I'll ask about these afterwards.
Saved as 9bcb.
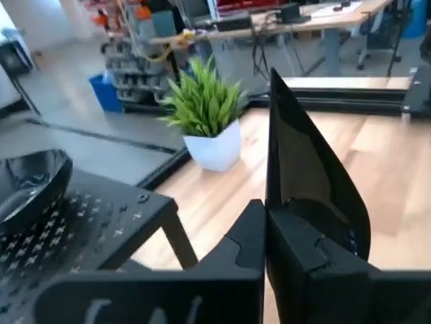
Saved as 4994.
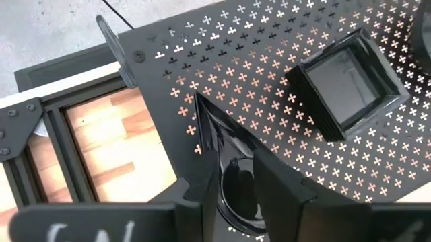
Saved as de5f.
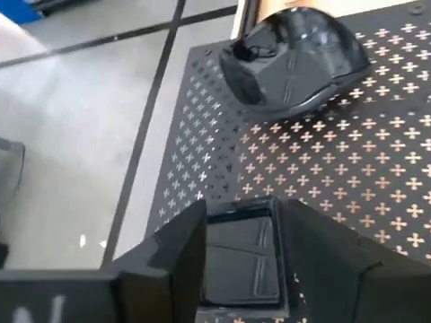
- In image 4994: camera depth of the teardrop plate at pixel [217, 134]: 0.162 meters
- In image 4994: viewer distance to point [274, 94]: 0.183 meters
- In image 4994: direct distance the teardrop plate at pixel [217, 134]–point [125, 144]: 0.173 meters
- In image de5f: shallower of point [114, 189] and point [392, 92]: Point [392, 92]
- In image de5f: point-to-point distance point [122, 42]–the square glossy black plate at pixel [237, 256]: 2.255 meters
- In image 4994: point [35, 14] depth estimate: 1.078 meters
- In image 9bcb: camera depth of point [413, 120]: 0.445 meters
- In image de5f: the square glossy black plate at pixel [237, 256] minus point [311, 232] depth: 0.099 meters
